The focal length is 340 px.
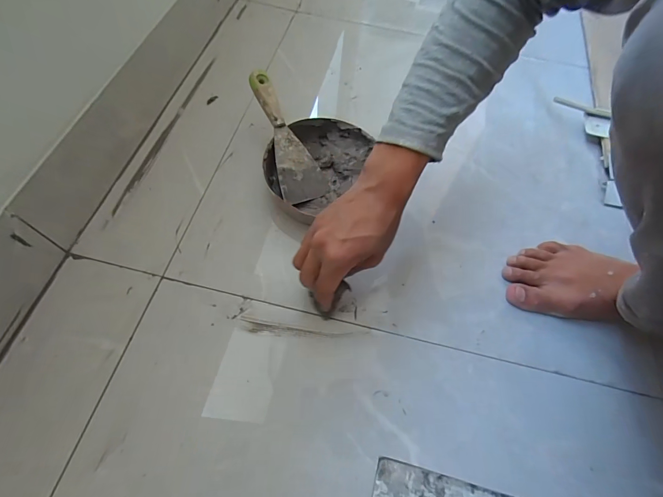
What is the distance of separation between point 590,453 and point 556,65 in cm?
66.1

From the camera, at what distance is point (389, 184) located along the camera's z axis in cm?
32.9

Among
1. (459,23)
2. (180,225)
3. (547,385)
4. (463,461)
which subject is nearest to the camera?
(459,23)

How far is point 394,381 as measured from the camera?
37.9cm

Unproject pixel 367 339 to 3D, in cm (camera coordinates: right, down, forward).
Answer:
(4.2, 10.7, 39.9)

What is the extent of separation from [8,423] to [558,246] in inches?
25.81

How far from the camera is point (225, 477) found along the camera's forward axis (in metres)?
0.330

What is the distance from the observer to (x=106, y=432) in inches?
13.47

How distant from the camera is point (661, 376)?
39.9 centimetres

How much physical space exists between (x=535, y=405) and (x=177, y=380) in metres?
0.394

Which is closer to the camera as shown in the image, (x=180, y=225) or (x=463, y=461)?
(x=463, y=461)

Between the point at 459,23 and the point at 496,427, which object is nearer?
the point at 459,23

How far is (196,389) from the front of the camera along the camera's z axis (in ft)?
1.193

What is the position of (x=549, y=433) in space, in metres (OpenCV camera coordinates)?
(0.235, 0.199, 0.367)

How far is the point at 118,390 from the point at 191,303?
11.4 cm

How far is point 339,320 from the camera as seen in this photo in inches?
16.04

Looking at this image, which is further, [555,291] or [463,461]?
[555,291]

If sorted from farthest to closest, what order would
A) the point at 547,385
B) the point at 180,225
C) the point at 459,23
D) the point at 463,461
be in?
the point at 180,225, the point at 547,385, the point at 463,461, the point at 459,23

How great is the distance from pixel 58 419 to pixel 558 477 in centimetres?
51.3

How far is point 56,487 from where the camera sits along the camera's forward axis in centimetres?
31.9

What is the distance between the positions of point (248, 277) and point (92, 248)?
0.665ft

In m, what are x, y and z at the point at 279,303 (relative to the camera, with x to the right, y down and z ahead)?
(-0.063, 0.067, 0.413)

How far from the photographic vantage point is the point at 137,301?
0.405m
